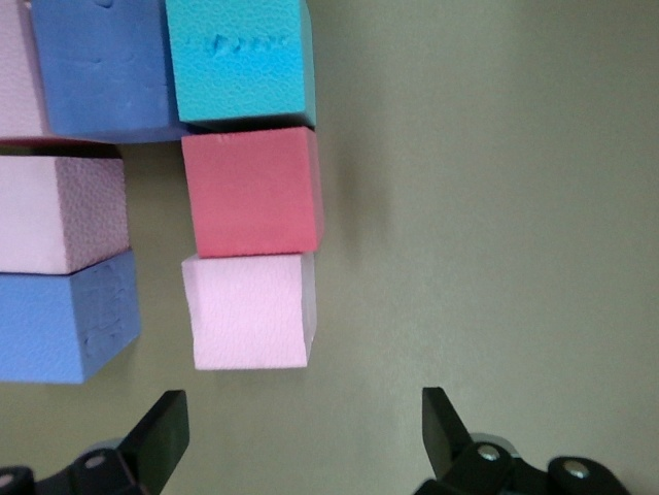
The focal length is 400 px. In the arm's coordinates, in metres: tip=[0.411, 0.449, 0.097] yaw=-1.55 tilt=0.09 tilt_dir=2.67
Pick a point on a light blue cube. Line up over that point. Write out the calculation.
Light blue cube: at (241, 52)
Where the gripper would land: (315, 337)
Gap right in the image ≈ -0.028 m
Gap up in the image ≈ 0.142 m
Image right, in the arm's axes = (cos(yaw), sin(yaw)) = (cos(-1.55), sin(-1.55)) = (0.021, -1.000)
Image up, in the arm's axes = (-sin(yaw), cos(yaw)) = (1.000, 0.021)
Move = gap right × image right + gap up × image up = -0.028 × (0.021, -1.000) + 0.142 × (1.000, 0.021) = (0.141, 0.031) m
Goal = tip + move = (0.411, 0.449) + (0.141, 0.031) = (0.552, 0.480) m
Length of the move = √(0.141² + 0.031²) = 0.144 m
Lined up already (within 0.02 m)? 0.144 ≥ 0.02, so no
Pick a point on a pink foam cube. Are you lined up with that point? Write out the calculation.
Pink foam cube: at (252, 303)
Where the gripper would land: (315, 337)
Gap right in the image ≈ -0.029 m
Gap up in the image ≈ 0.025 m
Image right, in the arm's axes = (cos(yaw), sin(yaw)) = (cos(-1.55), sin(-1.55)) = (0.021, -1.000)
Image up, in the arm's axes = (-sin(yaw), cos(yaw)) = (1.000, 0.021)
Move = gap right × image right + gap up × image up = -0.029 × (0.021, -1.000) + 0.025 × (1.000, 0.021) = (0.024, 0.030) m
Goal = tip + move = (0.411, 0.449) + (0.024, 0.030) = (0.435, 0.479) m
Length of the move = √(0.024² + 0.030²) = 0.038 m
Lined up (within 0.02 m)? 0.038 ≥ 0.02, so no
